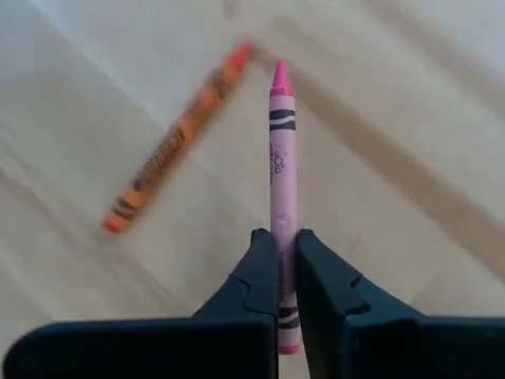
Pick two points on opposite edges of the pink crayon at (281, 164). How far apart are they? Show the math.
Actual size ≈ 9.2 cm
Edges: (279, 61), (287, 354)
Apparent size = sqrt((287 - 279)^2 + (354 - 61)^2) = 293 px
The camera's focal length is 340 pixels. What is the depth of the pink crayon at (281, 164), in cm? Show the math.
Distance from the camera = focal length * actual size / apparent size = 340 * 9.2 / 293 = 10.7 cm
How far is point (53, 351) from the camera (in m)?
0.034
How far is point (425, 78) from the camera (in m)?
0.125
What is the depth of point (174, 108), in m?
0.134
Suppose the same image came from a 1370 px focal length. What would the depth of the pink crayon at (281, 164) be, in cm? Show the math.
Distance from the camera = focal length * actual size / apparent size = 1370 * 9.2 / 293 = 43.0 cm
